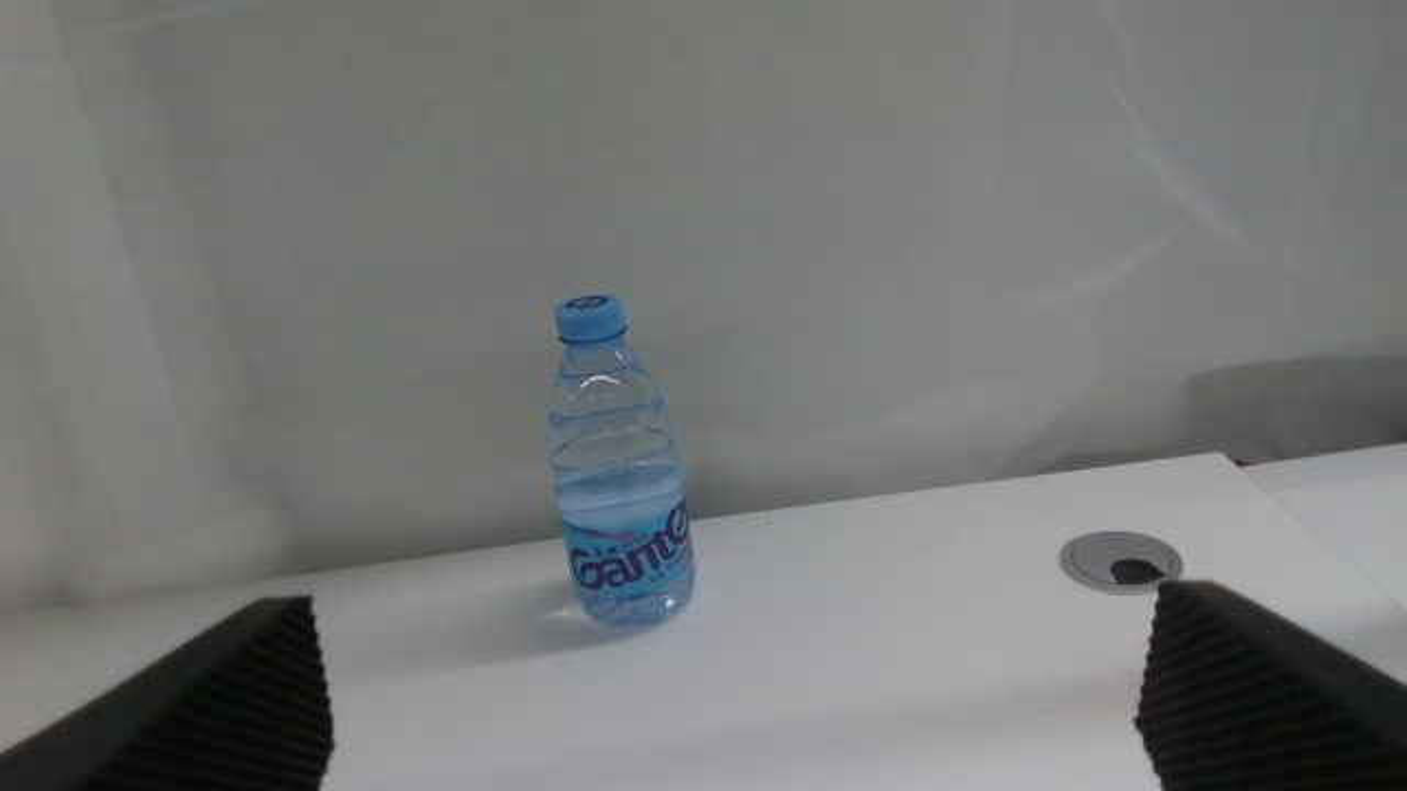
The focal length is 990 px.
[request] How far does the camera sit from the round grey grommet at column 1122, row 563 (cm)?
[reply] approximately 50.2 cm
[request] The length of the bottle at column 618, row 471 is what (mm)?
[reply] approximately 169 mm
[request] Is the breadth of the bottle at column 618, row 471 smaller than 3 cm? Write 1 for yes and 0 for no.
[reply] 0
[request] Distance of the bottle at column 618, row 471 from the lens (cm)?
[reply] approximately 48.2 cm
